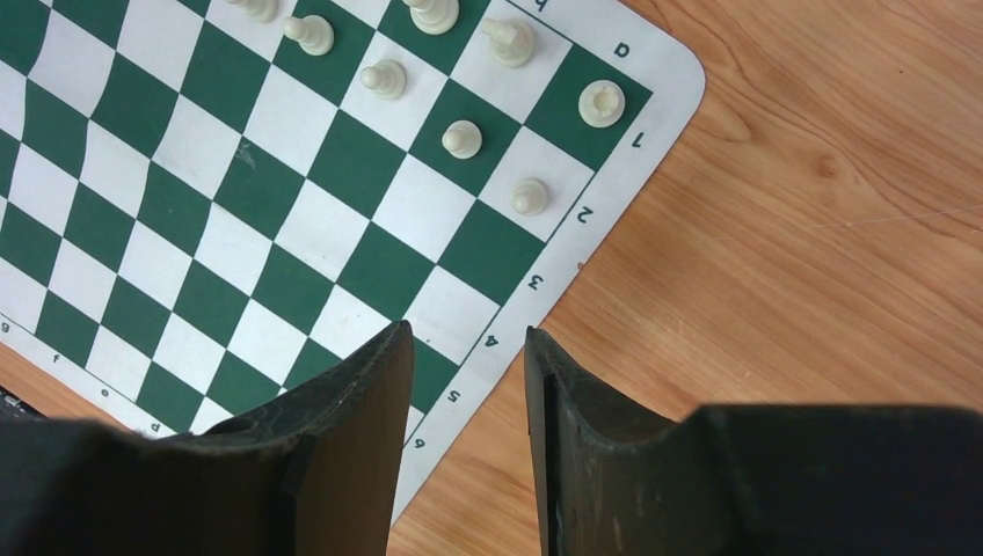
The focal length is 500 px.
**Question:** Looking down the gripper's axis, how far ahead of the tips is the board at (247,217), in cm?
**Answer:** 9.8cm

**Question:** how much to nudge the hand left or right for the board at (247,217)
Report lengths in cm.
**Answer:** Left: 11.3cm

